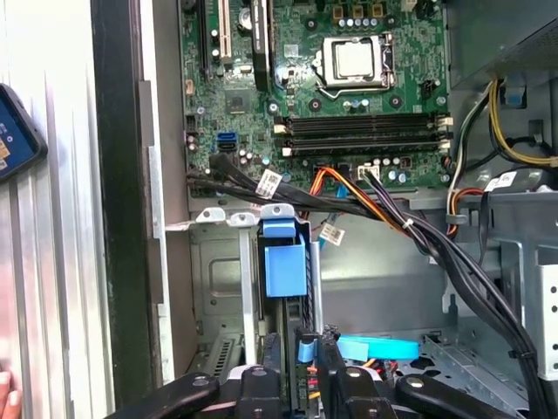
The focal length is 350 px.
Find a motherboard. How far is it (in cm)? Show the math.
Location: (299, 86)
Opposite edges: (184, 94), (446, 94)
Size in pixels = 446 − 184 = 262 px
Physical size ≈ 24.5 cm
Depth = focal length × physical size ÷ size in pixels = 350 × 24.5 ÷ 262 = 32.7 cm
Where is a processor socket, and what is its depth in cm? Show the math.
Location: (357, 63)
Opposite edges: (313, 66), (392, 61)
Size in pixels = √((392 − 313)² + (66 − 61)²) = 79 px
Physical size ≈ 7.4 cm
Depth = focal length × physical size ÷ size in pixels = 350 × 7.4 ÷ 79 = 32.8 cm
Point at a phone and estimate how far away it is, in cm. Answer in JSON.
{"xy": [22, 143], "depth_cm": 31.6}
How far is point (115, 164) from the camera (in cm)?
15.9
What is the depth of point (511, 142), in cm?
33.3
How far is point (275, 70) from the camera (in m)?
0.31
